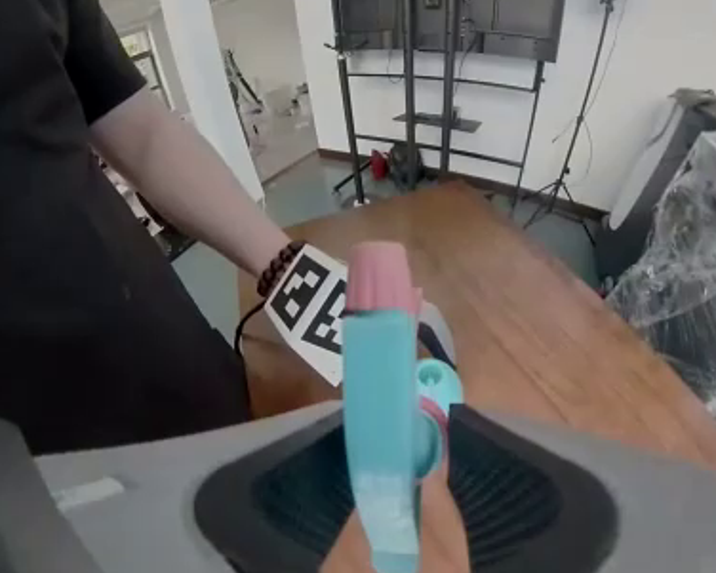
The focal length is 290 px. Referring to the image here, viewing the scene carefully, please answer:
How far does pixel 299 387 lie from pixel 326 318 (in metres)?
0.24

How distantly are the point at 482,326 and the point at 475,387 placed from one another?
0.10 metres

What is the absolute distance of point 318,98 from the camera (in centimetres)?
192.9

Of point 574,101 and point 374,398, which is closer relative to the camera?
point 374,398

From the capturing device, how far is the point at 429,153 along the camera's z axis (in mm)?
1707

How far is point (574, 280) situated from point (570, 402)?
23.7 cm

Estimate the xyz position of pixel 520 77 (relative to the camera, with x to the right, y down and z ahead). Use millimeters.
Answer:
(761, -1027, 1034)

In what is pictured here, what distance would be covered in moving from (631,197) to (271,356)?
161.2cm

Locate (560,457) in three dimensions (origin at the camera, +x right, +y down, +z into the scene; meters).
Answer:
(0.049, 0.045, 0.056)

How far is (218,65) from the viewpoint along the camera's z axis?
149.8 cm

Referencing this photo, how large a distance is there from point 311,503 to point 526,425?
2.84 inches

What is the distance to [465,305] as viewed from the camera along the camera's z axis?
44.2cm

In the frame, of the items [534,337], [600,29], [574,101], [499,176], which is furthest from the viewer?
[499,176]

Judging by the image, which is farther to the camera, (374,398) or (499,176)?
(499,176)

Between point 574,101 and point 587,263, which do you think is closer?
point 574,101

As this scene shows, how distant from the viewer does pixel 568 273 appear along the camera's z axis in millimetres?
444

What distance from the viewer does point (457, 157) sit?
1.58 m

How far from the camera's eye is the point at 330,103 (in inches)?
75.63

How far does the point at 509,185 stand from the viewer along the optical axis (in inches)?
60.57

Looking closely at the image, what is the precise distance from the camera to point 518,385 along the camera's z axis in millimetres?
343

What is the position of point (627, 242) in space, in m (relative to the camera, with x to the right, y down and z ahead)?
(1.253, -0.185, 0.973)

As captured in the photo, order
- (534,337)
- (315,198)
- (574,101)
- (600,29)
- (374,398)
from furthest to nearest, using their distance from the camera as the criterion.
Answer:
(315,198) → (574,101) → (600,29) → (534,337) → (374,398)

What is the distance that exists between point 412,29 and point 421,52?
180 millimetres
